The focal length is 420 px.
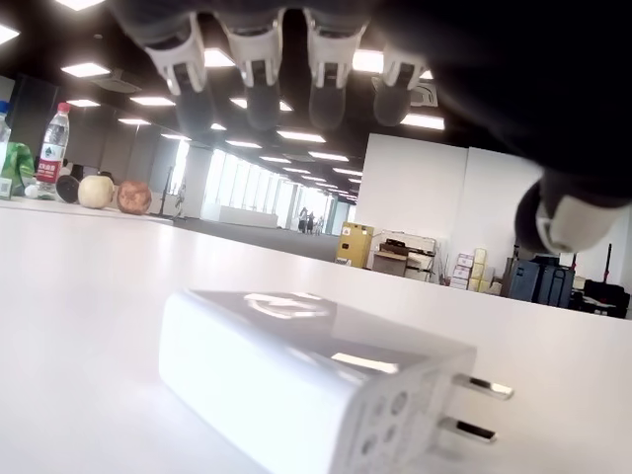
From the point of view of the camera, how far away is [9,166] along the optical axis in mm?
568

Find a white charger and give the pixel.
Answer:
(316,380)

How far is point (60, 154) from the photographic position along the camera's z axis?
766mm

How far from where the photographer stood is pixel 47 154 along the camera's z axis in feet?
2.432
